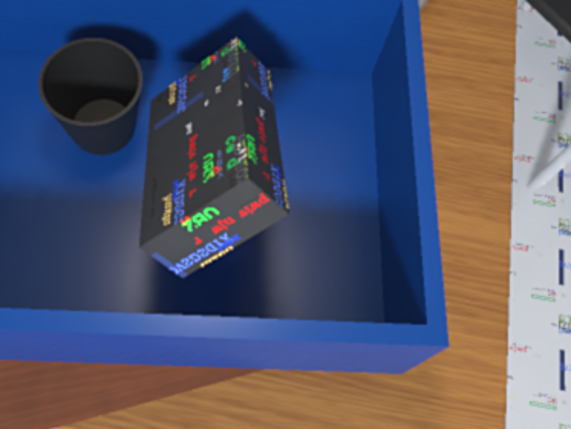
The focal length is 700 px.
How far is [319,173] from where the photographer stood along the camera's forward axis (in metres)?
0.642

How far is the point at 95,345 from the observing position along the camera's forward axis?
0.494 m

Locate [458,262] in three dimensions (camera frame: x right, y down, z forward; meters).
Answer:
(0.153, 0.042, 0.630)

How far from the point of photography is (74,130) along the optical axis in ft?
1.852

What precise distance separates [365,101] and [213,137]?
255 mm

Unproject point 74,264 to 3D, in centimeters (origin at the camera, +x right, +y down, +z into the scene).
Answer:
(-17.7, 4.2, 58.7)

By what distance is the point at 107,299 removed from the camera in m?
0.580

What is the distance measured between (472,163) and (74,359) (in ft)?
1.296

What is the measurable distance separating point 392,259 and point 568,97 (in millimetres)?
1400

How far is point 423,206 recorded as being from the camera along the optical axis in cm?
51.2

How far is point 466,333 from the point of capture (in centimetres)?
60.8

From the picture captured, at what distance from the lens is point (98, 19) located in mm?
606

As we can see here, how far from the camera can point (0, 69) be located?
2.114ft

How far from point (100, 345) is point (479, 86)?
442 millimetres

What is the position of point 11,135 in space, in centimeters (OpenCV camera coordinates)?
(-24.7, -7.1, 62.2)

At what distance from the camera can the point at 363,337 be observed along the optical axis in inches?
18.62
